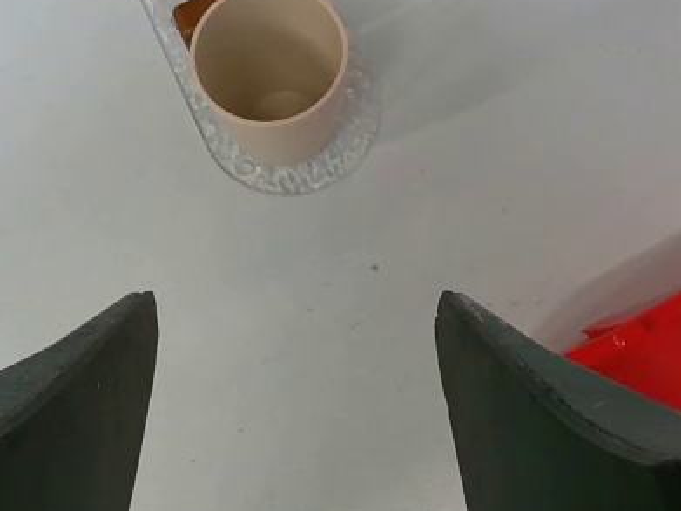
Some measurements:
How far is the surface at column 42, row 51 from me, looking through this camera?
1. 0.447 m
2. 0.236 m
1

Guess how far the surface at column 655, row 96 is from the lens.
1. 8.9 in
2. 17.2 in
2

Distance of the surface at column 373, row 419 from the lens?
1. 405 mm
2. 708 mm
1

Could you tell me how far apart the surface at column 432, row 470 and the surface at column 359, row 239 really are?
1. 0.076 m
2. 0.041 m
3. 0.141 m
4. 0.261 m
3

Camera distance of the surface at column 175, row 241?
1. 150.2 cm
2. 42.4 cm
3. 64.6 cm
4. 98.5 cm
2

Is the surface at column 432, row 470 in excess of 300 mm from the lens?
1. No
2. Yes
2

